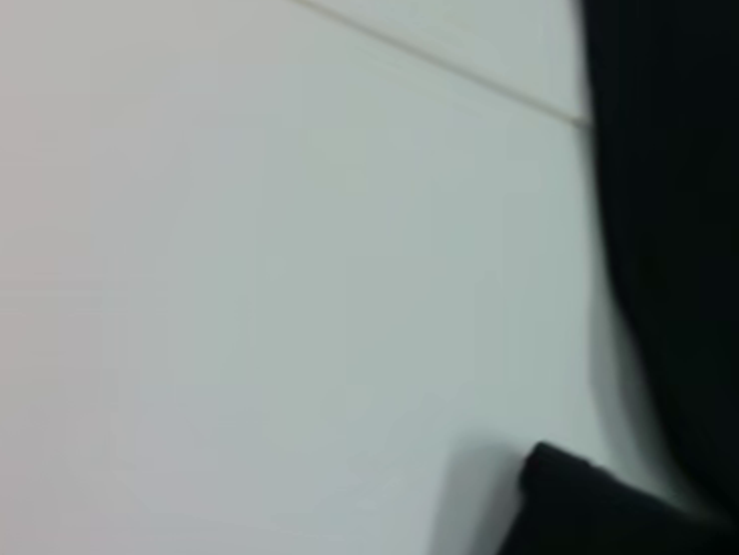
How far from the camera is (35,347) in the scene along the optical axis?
9.63 inches

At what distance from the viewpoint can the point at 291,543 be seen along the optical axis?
24.0cm

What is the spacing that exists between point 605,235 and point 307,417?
0.123m

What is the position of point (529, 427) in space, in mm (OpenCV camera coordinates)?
(38, 36, 287)

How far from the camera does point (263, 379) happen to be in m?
0.264

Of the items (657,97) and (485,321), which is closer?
(485,321)

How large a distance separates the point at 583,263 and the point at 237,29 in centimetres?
11.1

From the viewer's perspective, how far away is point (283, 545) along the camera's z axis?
0.785 feet

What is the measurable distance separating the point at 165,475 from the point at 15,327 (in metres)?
0.041

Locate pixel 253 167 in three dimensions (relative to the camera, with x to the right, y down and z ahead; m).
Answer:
(-0.028, -0.027, 0.302)

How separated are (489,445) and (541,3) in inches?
7.07

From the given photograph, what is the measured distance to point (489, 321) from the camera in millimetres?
302

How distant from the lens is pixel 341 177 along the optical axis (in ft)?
1.027

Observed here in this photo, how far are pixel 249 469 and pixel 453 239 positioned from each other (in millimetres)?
95

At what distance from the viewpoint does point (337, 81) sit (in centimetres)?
33.6

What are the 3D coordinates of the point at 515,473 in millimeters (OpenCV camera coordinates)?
(33, 45, 276)

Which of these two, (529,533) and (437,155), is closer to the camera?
(529,533)

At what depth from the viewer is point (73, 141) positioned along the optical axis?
28.2 cm

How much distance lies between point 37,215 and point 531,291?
12.4 centimetres

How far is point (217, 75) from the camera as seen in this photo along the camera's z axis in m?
0.317
